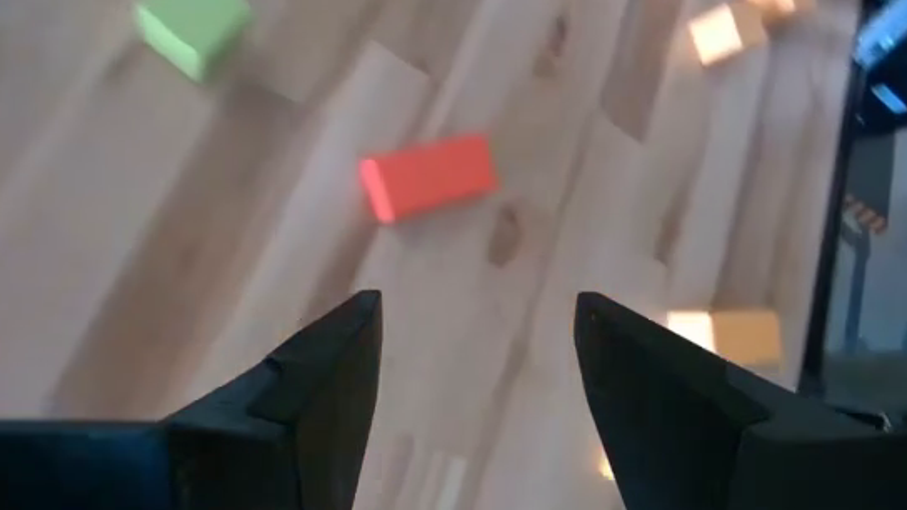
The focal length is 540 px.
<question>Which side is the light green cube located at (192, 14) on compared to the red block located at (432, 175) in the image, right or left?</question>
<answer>left</answer>
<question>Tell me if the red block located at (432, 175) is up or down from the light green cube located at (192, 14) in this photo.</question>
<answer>down</answer>
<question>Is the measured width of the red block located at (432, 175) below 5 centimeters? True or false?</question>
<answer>True</answer>
